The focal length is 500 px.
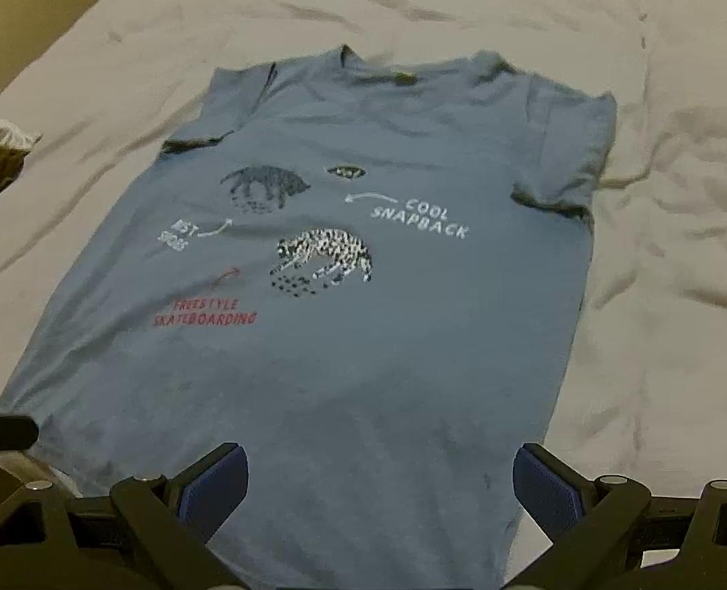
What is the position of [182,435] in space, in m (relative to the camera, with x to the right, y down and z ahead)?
(-0.136, 0.103, 0.349)

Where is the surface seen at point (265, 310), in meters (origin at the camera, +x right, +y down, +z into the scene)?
(-0.076, 0.012, 0.388)

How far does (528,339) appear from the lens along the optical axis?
0.34 m

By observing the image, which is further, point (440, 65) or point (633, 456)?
point (440, 65)

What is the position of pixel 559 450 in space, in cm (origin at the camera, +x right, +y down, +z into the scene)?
(12.6, 9.8, 29.5)

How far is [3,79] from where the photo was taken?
4.415 ft

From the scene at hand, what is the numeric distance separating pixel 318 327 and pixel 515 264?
157 millimetres

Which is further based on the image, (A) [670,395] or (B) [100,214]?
(B) [100,214]

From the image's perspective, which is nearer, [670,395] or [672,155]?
[670,395]

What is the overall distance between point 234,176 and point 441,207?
20.8 centimetres

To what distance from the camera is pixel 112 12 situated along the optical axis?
33.01 inches

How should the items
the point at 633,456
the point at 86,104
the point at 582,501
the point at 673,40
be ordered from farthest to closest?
the point at 86,104 → the point at 673,40 → the point at 633,456 → the point at 582,501

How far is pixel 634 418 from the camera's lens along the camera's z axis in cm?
30.0

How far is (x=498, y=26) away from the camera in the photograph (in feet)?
1.84

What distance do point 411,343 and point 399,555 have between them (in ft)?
0.47

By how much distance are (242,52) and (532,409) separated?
0.60 metres

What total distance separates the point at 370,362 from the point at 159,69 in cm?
59.7

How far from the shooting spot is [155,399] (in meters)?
0.37

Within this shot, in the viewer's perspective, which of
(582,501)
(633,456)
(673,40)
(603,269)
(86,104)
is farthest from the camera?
(86,104)

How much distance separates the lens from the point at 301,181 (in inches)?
18.62

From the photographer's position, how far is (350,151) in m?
0.49

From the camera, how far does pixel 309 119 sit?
20.99 inches

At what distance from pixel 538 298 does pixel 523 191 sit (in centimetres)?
11.1
